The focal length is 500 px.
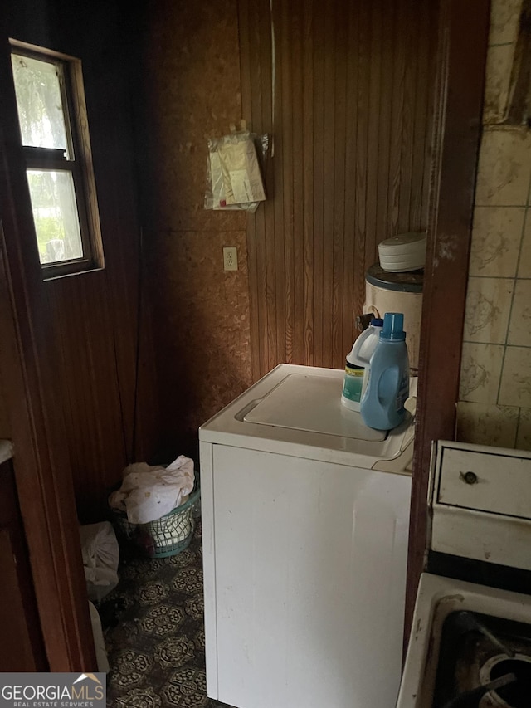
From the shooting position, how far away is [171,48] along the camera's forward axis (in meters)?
2.18

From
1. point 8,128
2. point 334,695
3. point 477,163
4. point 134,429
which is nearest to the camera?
point 477,163

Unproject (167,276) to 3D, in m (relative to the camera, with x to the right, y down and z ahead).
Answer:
(-0.48, -0.38, 2.48)

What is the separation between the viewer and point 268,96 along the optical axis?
2057mm

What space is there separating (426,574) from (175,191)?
2005 millimetres

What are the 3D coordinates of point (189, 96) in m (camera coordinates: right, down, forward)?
(-0.33, -1.13, 2.21)

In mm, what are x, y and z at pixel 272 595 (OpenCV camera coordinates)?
(18, 621, 1295)

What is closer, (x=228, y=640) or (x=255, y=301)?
(x=228, y=640)

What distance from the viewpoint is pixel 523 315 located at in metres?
0.75

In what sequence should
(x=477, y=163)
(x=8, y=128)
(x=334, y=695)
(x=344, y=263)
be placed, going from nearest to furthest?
(x=477, y=163), (x=8, y=128), (x=334, y=695), (x=344, y=263)

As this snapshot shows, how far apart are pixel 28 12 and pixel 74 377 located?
1338 mm

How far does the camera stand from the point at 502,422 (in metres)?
0.81

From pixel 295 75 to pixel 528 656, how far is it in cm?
201

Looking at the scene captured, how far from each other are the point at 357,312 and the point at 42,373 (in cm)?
132

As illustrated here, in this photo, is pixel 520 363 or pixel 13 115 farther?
pixel 13 115

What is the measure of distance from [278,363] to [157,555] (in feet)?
3.26

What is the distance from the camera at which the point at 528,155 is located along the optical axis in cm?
69

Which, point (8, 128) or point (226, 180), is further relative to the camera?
point (226, 180)

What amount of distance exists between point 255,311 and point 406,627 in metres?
1.53

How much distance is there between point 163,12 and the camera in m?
2.15

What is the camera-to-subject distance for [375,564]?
1.14m

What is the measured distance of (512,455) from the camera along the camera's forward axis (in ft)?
2.50

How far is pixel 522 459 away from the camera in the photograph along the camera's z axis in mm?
758
